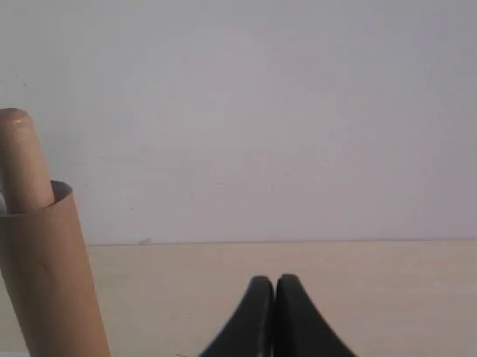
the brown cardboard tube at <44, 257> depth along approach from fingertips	127 mm
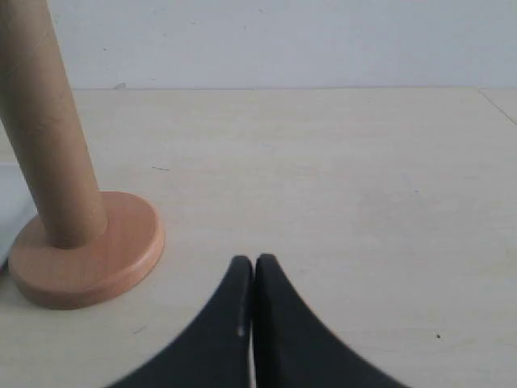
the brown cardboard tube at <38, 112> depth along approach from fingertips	159 mm
